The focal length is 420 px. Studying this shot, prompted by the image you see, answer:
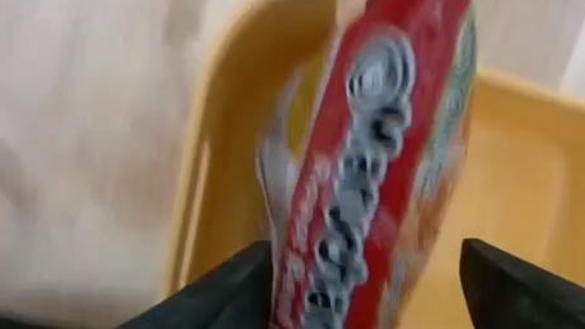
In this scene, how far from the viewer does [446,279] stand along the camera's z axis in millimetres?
206

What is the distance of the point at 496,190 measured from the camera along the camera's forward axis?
20.5 centimetres

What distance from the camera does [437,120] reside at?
2.95 inches

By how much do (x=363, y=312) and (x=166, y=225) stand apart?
0.404 feet

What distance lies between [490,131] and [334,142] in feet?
0.509

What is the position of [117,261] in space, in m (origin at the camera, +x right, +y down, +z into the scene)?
(-0.074, 0.041, 0.181)

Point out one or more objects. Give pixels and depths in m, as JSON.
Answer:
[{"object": "red noodle packet", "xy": [363, 195], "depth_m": 0.076}, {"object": "yellow bin", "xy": [583, 171], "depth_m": 0.193}]

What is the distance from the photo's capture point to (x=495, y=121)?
197mm

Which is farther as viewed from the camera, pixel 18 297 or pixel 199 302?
pixel 18 297

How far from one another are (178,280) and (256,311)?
43 mm

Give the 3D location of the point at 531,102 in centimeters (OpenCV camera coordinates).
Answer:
(10.5, -2.8, 17.6)

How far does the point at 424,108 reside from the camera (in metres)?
0.072

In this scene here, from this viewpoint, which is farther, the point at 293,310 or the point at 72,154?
the point at 72,154

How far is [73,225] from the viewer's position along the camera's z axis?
0.578ft

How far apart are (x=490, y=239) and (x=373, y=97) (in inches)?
6.79

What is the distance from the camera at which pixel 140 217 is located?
7.14 inches

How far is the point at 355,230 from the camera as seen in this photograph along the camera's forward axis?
0.077 meters

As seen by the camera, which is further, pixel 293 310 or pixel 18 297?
pixel 18 297
